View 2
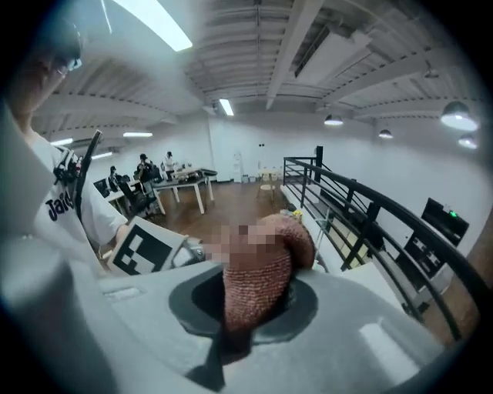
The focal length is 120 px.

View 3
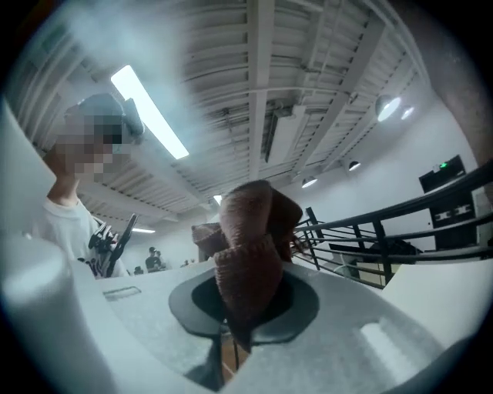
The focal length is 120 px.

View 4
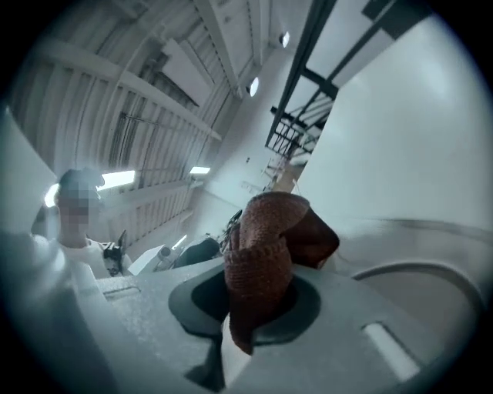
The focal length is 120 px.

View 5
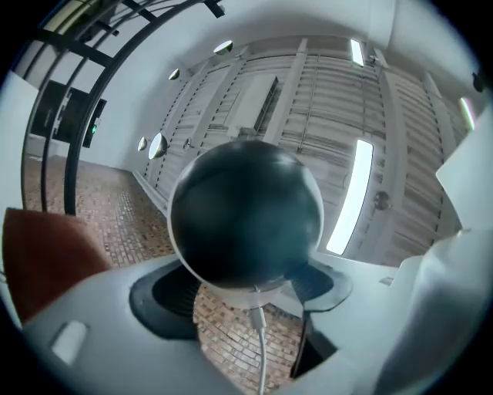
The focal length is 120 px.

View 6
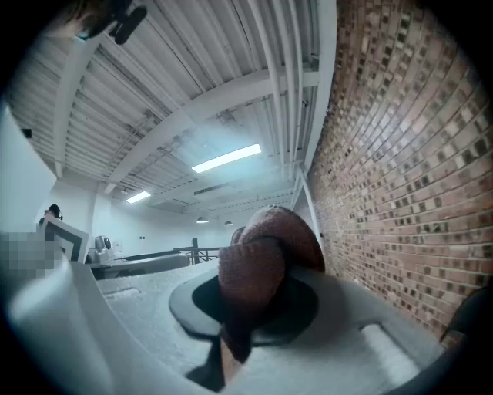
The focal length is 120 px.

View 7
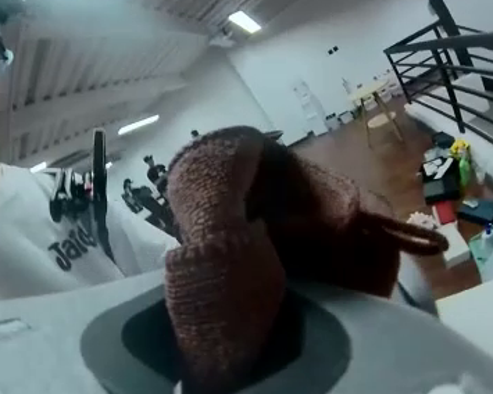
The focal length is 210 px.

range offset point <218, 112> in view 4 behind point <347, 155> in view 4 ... 3.38 metres
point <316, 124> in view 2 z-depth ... 3.69 metres
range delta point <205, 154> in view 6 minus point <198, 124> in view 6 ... 0.75 metres
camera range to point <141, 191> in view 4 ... 2.00 metres
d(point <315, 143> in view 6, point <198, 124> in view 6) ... 1.93 metres
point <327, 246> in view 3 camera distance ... 3.17 metres
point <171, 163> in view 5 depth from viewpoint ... 3.31 metres
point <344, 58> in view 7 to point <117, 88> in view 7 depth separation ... 0.47 metres
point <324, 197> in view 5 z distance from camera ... 1.49 metres
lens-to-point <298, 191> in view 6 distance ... 4.08 metres
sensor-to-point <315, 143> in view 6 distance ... 1.60 metres
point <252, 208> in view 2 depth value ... 2.69 metres
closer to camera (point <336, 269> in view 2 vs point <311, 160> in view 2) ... point <336, 269> in view 2
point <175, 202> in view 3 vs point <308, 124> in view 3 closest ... point <308, 124> in view 3
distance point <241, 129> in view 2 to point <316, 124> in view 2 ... 2.92 metres
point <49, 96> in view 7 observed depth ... 1.96 metres
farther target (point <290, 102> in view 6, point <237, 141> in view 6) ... point <237, 141> in view 6
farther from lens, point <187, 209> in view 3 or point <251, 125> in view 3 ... point <187, 209> in view 3
